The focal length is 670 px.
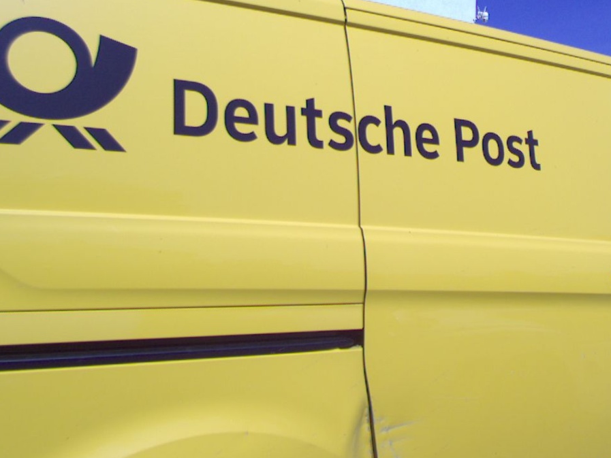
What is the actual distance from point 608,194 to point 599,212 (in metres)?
0.09

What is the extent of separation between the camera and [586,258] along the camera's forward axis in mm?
2030

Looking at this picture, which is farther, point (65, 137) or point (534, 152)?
point (534, 152)

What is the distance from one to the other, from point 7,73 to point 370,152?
80cm

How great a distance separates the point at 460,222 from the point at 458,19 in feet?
2.00

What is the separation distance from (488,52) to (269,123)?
86 cm

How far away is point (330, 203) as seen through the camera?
1464 millimetres

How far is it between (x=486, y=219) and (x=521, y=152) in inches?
10.2

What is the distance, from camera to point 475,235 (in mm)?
1718

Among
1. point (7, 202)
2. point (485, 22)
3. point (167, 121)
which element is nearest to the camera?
point (7, 202)

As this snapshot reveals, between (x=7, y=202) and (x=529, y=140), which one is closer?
(x=7, y=202)

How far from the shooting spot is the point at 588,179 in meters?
2.10

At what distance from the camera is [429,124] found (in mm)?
1807

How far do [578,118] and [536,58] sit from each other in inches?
9.7

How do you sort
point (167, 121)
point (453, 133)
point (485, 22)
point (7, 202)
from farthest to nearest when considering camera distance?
1. point (485, 22)
2. point (453, 133)
3. point (167, 121)
4. point (7, 202)

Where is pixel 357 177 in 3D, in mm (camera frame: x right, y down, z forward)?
(136, -126, 1704)

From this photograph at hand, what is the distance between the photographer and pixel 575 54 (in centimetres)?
216

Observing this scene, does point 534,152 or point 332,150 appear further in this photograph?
point 534,152

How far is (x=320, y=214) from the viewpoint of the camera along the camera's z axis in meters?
1.48

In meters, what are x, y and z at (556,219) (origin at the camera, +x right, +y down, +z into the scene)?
(0.78, -0.03, 2.01)

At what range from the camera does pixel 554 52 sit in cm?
210

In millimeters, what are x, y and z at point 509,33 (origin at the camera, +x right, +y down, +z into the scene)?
(645, -591, 2028)

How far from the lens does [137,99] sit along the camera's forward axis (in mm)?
1634
